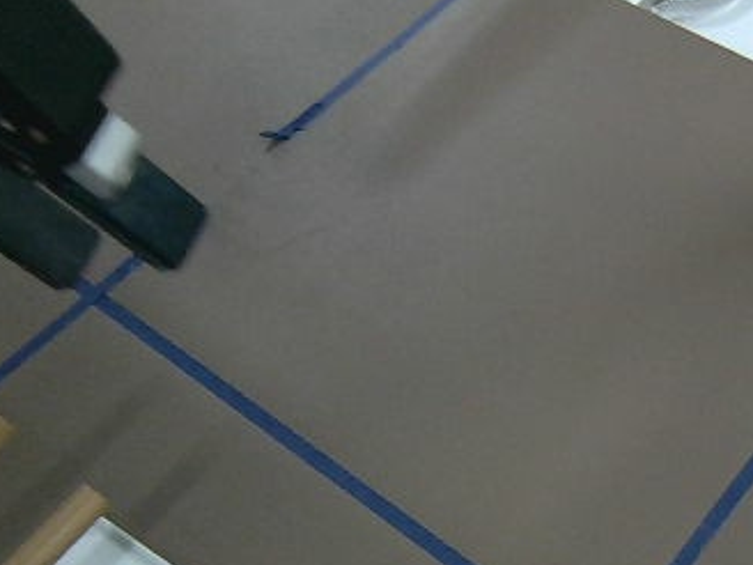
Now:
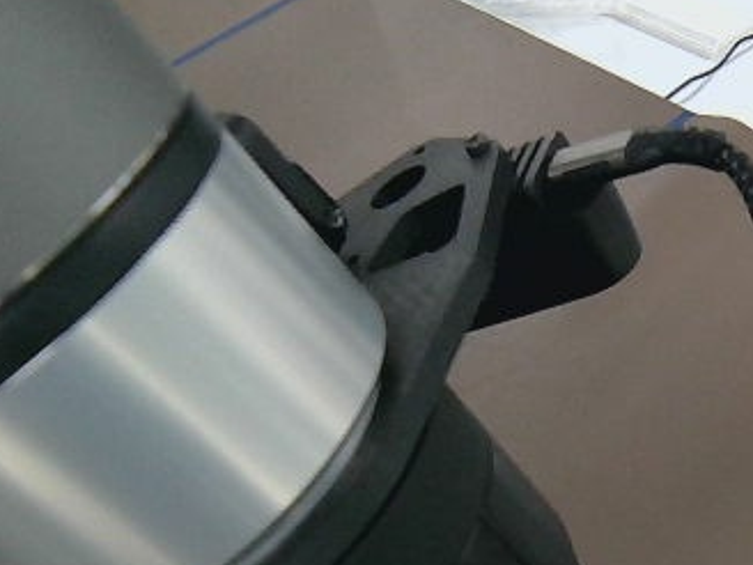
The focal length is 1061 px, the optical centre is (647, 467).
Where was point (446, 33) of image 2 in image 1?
out of view
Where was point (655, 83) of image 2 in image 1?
out of view
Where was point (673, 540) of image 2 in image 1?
[473, 400]
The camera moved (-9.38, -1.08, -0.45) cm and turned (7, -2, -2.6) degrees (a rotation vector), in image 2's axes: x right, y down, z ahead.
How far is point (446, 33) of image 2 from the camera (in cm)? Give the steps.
Same point in image 1: out of view, so can't triangulate
Depth: about 93.3 cm
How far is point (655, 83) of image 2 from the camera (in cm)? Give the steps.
Same point in image 1: out of view, so can't triangulate
Depth: about 105.3 cm
